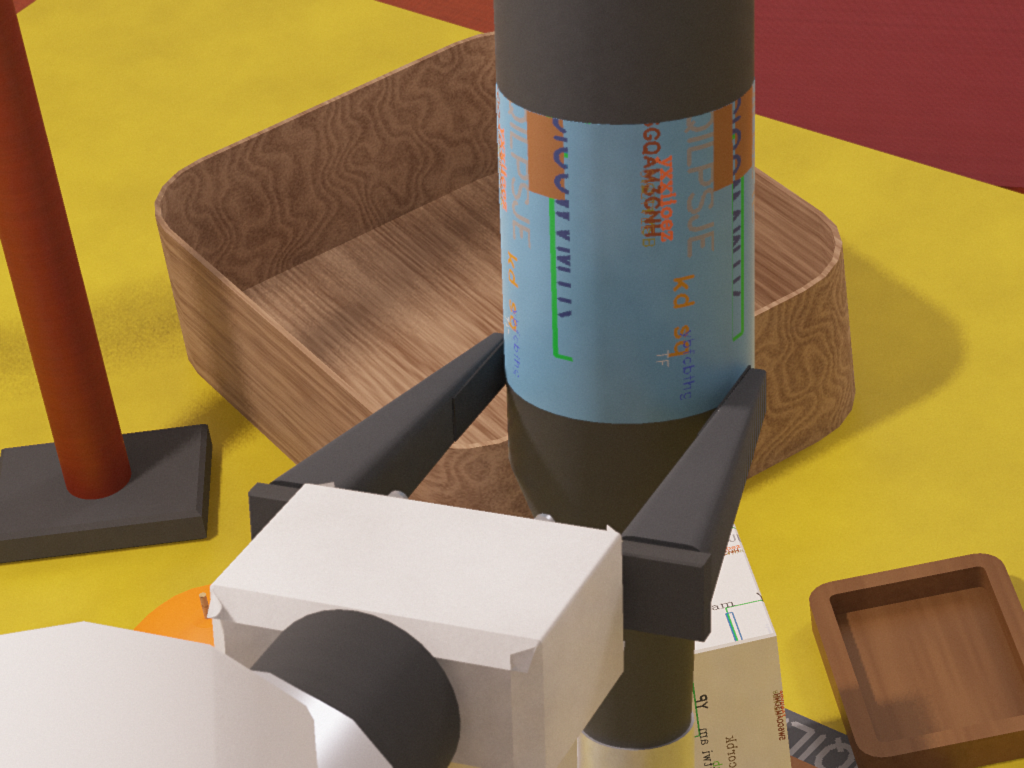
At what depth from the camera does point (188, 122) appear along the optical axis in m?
1.62

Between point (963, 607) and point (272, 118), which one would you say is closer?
point (963, 607)

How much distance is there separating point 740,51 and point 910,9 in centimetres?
221.5

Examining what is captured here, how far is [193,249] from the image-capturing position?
1406mm

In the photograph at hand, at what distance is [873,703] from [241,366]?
0.32 m

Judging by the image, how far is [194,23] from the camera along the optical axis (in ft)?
5.56

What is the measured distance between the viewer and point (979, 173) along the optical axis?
10.023 feet

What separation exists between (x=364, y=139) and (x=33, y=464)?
0.21 meters

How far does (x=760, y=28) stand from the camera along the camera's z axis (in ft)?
9.94

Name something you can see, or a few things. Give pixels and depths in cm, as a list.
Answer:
- bottle (624, 282): 79.9 cm

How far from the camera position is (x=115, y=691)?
1.983 ft

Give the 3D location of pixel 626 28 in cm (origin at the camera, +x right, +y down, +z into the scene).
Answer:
(2.5, -7.9, 77.2)

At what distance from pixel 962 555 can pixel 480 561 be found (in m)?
0.61

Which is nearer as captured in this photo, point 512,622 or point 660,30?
point 512,622

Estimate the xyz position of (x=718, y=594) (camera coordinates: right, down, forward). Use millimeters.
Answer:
(68, 69, 1150)

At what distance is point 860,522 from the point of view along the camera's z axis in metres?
1.33

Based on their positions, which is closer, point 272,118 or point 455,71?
point 455,71

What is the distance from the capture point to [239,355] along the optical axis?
1.41 m
